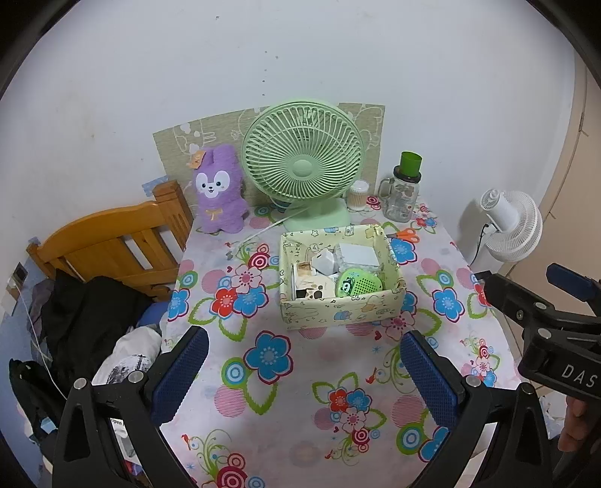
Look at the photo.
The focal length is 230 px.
- Where in the image can you see a purple plush rabbit?
- column 220, row 192
- The white rectangular box at column 357, row 255 — depth? No need to be exact.
- Roughly 42cm.
- Please compute the straight-line distance between the surface at column 168, row 250 and the storage box at column 340, row 308. No need to be exact.
- Roughly 65cm.
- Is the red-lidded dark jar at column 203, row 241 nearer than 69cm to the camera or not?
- There isn't a red-lidded dark jar in this view.
